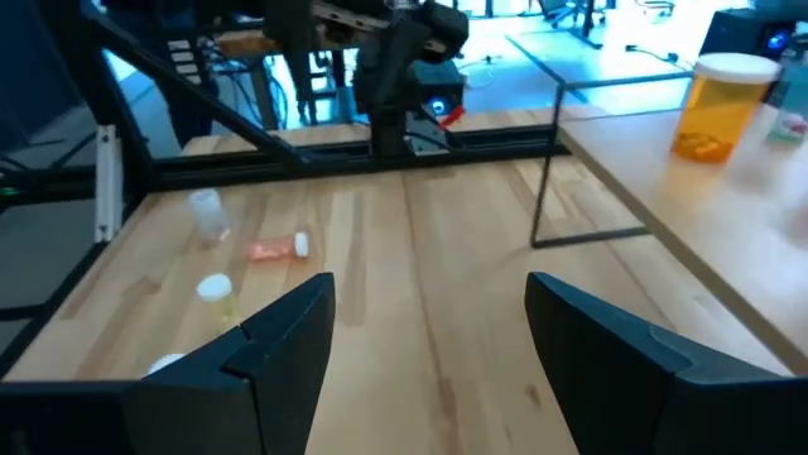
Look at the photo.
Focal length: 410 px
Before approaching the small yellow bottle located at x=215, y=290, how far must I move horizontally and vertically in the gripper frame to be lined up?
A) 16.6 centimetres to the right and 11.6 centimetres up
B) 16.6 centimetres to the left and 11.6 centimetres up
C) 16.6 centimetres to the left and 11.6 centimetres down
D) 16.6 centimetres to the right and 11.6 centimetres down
C) 16.6 centimetres to the left and 11.6 centimetres down
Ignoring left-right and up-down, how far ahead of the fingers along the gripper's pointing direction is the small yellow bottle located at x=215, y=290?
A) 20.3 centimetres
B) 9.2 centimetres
A) 20.3 centimetres
